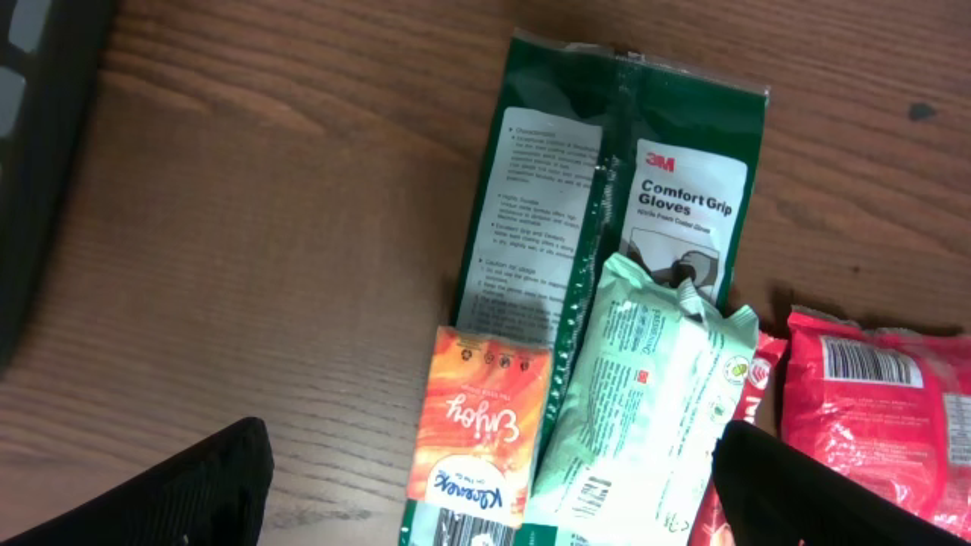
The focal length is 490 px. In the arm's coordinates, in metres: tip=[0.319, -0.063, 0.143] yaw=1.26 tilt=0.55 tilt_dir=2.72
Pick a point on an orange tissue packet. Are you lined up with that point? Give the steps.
Orange tissue packet: at (480, 422)
Where the gripper would land: (467, 379)
Error right in the picture ≈ 0.006 m
Error up in the picture ≈ -0.017 m
Picture right, in the arm's axes = (cos(yaw), sin(yaw)) = (cos(1.26), sin(1.26)) = (0.306, 0.952)
Picture up, in the arm's axes = (-sin(yaw), cos(yaw)) = (-0.952, 0.306)
Move = error right * picture right + error up * picture up = 0.006 * (0.306, 0.952) + (-0.017) * (-0.952, 0.306) = (0.018, 0.001) m
New position = tip + move = (0.319, -0.063) + (0.018, 0.001) = (0.337, -0.062) m
Length of the move = sqrt(0.018^2 + 0.001^2) = 0.018 m
Lined up (within 0.02 m)? 0.018 < 0.02, so yes
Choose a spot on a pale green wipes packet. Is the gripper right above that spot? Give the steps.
Pale green wipes packet: at (665, 355)
Where the gripper would land: (467, 379)
Error right in the picture ≈ 0.086 m
Error up in the picture ≈ 0.010 m
Picture right, in the arm's axes = (cos(yaw), sin(yaw)) = (cos(1.26), sin(1.26)) = (0.306, 0.952)
Picture up, in the arm's axes = (-sin(yaw), cos(yaw)) = (-0.952, 0.306)
Move = error right * picture right + error up * picture up = 0.086 * (0.306, 0.952) + 0.010 * (-0.952, 0.306) = (0.017, 0.085) m
New position = tip + move = (0.319, -0.063) + (0.017, 0.085) = (0.336, 0.022) m
Length of the move = sqrt(0.017^2 + 0.085^2) = 0.087 m
Lined up (within 0.02 m)? 0.087 >= 0.02, so no
